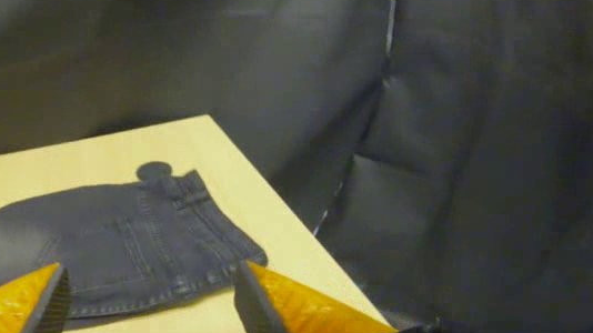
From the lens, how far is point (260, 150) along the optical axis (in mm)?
661

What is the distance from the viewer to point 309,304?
121mm

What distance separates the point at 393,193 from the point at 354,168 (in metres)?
0.105

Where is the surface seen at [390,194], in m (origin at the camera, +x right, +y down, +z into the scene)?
(0.199, 0.068, 0.725)

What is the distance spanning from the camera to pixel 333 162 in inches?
29.18

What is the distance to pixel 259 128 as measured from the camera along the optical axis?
24.93 inches

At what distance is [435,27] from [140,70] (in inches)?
21.64

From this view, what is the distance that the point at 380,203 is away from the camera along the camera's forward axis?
735 mm

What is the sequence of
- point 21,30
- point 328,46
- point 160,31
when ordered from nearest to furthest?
point 21,30, point 160,31, point 328,46

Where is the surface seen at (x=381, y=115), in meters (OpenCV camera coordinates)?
(0.179, -0.108, 0.714)

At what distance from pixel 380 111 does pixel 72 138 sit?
577 millimetres

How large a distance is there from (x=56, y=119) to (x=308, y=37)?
1.447 ft

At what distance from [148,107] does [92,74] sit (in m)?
0.106

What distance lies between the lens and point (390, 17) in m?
0.610

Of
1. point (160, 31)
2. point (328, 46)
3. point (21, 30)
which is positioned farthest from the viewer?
point (328, 46)

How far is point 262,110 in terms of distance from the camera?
615mm

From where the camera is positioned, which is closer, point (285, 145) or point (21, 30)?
point (21, 30)

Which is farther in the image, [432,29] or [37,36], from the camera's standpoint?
[432,29]

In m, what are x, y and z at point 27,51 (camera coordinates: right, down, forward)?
(-0.358, -0.179, 0.360)

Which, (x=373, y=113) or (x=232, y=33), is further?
(x=373, y=113)

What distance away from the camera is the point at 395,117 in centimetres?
70.4

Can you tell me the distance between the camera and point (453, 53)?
24.21 inches

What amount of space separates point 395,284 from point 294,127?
448 millimetres
